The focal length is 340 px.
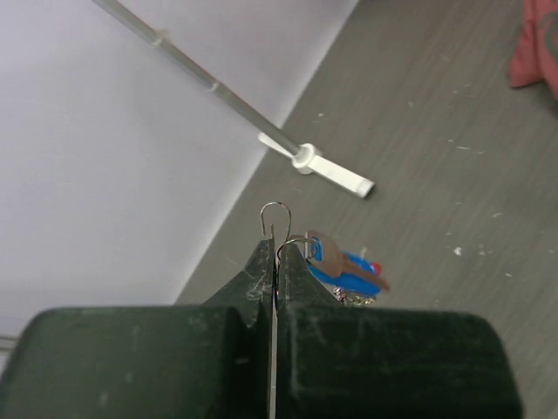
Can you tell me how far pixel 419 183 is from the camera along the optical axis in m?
0.517

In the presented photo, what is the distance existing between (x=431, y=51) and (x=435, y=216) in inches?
12.39

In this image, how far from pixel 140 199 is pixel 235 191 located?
22.3cm

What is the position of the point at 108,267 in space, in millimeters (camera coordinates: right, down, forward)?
(-388, 128, 771)

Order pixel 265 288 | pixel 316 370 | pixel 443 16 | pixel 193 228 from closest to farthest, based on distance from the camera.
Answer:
pixel 316 370 → pixel 265 288 → pixel 443 16 → pixel 193 228

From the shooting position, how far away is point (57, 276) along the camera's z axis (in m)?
0.721

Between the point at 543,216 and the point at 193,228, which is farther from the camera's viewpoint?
the point at 193,228

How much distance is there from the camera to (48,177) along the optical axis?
2.110ft

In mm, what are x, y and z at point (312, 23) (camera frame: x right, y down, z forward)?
(78, -439, 793)

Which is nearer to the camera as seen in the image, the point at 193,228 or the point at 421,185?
the point at 421,185

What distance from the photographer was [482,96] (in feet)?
1.630

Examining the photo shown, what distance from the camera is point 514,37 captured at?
0.496 m

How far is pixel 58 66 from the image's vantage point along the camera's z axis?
591 millimetres

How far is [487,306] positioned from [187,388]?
45.5 cm

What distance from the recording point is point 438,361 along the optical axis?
0.032 metres

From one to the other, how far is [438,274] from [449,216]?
0.083 metres

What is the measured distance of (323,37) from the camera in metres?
0.819
